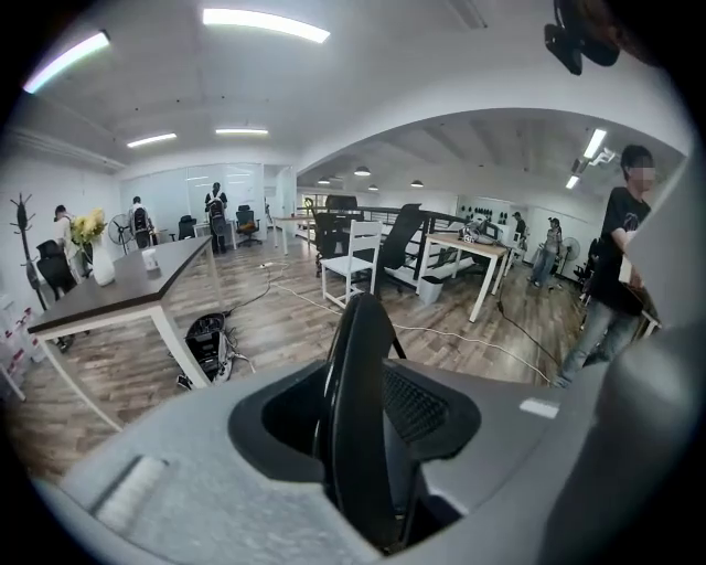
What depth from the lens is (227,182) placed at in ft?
12.42

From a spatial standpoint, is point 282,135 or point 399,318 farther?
point 282,135

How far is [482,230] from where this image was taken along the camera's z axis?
1.44 metres

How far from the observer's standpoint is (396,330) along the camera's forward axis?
140.2 cm

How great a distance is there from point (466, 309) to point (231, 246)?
5339 mm

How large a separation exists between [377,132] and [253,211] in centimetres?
400.1

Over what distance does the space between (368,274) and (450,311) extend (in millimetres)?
1087

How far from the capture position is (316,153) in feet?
12.20

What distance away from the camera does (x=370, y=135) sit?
2224 millimetres

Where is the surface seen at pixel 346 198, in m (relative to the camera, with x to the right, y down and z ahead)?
(-0.036, -0.851, 1.668)

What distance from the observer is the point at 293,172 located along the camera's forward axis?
4.70m

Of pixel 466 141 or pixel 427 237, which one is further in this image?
pixel 466 141

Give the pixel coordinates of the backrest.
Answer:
[360,320]

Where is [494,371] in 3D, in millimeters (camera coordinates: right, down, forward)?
(1082, 701, 918)

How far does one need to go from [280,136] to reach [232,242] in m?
3.56

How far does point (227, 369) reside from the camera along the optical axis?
0.86m

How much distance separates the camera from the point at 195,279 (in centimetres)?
209.5

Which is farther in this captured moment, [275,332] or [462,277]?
[462,277]
